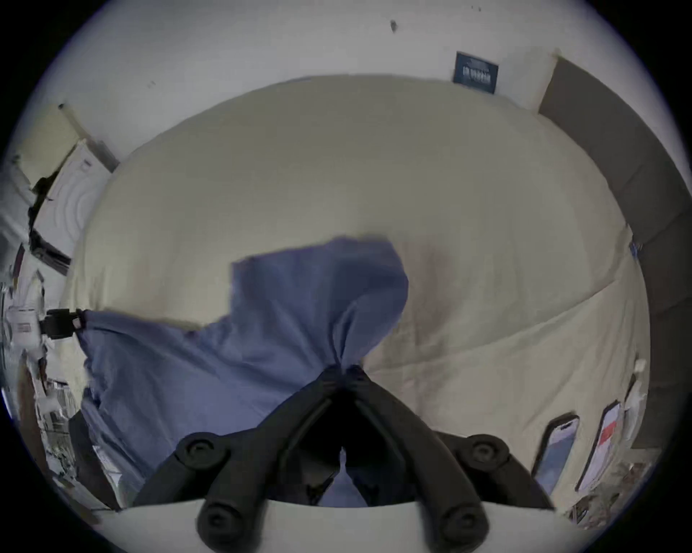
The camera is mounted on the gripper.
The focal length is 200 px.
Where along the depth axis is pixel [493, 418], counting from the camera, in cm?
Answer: 14.3 centimeters.
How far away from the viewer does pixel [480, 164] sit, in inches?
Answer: 9.6 inches.
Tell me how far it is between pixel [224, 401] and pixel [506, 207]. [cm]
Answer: 44.9 centimeters.
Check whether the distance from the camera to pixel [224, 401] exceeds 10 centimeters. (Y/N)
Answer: Y.
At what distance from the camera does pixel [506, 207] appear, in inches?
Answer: 8.5 inches.
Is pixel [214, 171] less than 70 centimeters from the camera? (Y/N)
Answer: Y.
